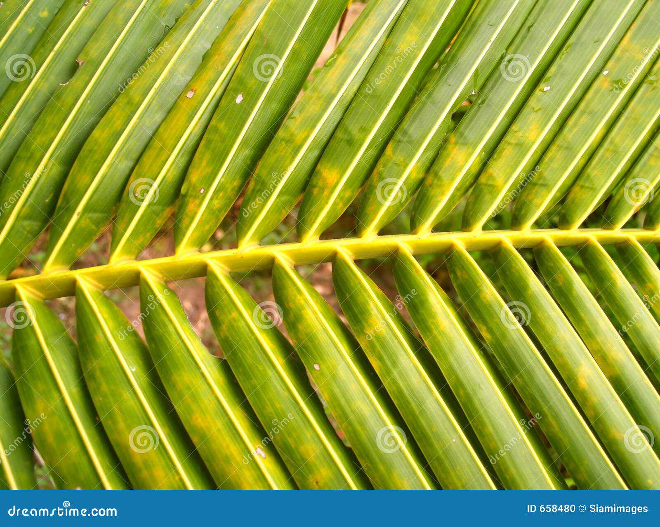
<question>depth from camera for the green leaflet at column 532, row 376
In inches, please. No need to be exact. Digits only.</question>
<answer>13</answer>
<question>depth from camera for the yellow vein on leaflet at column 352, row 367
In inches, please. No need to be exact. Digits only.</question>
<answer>13</answer>
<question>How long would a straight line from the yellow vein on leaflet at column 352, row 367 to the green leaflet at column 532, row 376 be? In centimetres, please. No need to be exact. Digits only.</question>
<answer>10</answer>
